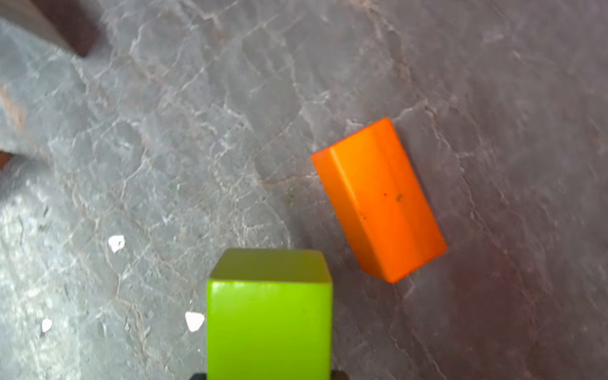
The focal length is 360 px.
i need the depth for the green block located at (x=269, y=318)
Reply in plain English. Seen from the camera, the green block located at (x=269, y=318) lies at a depth of 0.083 meters.
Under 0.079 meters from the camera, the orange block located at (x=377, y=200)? No.
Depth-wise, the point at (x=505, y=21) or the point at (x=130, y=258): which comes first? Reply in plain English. Comparing how far the point at (x=505, y=21) and the point at (x=130, y=258) are from the camera, the nearer is the point at (x=130, y=258).
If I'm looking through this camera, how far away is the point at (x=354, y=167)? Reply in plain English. The z-distance from the camera to the point at (x=354, y=167) is 0.153 meters.
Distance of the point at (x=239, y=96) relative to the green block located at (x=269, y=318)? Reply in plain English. Going straight from the green block located at (x=269, y=318) to the point at (x=239, y=96) covers 0.114 meters.
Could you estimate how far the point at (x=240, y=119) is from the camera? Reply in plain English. The point at (x=240, y=119) lies at roughly 0.170 meters from the camera.
